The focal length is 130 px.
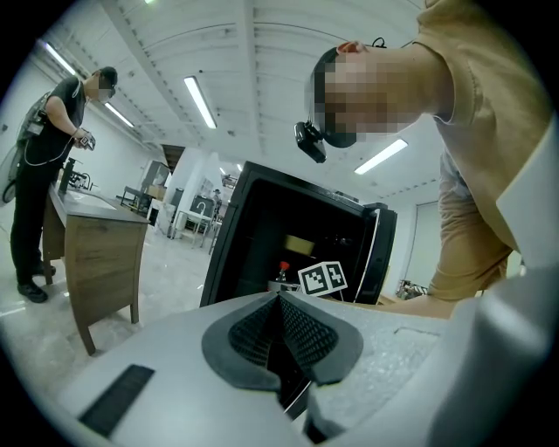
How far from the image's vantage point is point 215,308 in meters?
0.079

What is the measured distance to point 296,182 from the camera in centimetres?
26.8

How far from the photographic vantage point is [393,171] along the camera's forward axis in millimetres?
2117

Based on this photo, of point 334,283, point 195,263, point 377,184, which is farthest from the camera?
point 377,184

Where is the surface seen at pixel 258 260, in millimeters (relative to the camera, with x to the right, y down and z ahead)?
(-75, 128, 456)

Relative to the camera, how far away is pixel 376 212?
0.280m

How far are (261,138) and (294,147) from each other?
29.81 inches

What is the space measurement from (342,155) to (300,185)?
9.030ft

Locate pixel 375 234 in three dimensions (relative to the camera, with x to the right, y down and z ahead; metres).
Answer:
(0.223, 0.023, 0.267)

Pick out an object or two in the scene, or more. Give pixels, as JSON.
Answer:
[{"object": "open black fridge", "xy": [234, 254]}, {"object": "wooden bench", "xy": [100, 254]}]

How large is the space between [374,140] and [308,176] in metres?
2.084

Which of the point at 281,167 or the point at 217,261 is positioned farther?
the point at 281,167

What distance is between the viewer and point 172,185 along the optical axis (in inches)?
119.59

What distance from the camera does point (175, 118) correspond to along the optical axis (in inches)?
81.82

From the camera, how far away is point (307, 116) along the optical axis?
173.8cm

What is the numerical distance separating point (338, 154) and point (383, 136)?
3.147ft

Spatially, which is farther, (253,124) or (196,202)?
(196,202)

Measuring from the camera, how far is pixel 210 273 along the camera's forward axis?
248 mm
